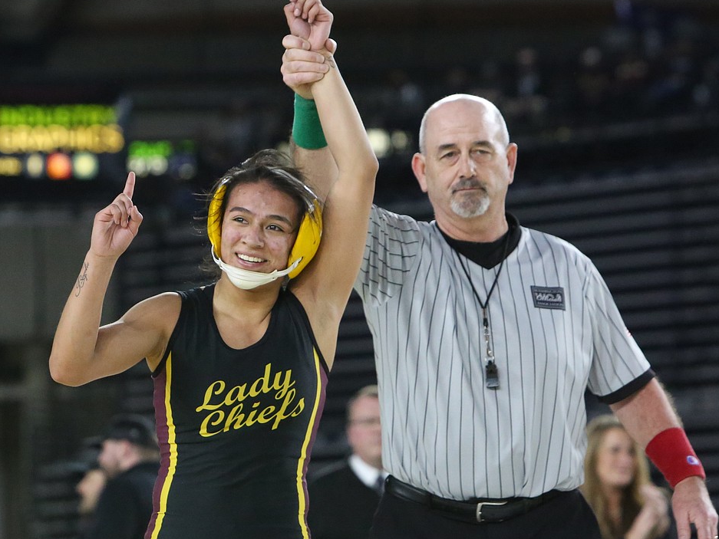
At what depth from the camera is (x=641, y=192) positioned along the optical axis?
858 inches

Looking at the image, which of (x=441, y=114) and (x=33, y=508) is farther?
(x=33, y=508)

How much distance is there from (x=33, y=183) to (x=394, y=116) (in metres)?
3.67

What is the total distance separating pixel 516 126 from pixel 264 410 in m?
18.6

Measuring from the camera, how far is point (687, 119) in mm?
21656

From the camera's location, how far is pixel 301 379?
5748 mm

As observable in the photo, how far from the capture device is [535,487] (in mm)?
6764

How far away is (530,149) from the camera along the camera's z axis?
2391cm

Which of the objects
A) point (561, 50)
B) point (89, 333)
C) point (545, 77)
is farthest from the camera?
point (561, 50)

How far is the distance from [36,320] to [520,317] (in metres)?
21.9

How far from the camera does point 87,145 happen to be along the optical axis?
2548 cm

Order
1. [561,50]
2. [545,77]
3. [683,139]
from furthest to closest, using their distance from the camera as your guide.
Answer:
[561,50] → [545,77] → [683,139]

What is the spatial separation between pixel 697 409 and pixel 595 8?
17.9 metres

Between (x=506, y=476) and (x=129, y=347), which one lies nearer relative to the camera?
(x=129, y=347)

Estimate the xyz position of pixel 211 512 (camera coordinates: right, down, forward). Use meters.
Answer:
(-0.30, 0.50, 5.50)

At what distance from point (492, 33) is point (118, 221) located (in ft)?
108

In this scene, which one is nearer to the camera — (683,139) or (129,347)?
(129,347)

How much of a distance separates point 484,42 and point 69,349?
109 ft

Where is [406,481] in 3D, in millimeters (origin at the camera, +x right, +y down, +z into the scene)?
(121, 548, 6933)

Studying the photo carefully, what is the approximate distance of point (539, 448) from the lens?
22.2 ft

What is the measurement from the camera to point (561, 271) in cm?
713

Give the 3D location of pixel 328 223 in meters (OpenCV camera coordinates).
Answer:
(-0.07, -0.10, 6.11)

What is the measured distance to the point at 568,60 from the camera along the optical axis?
85.4 ft
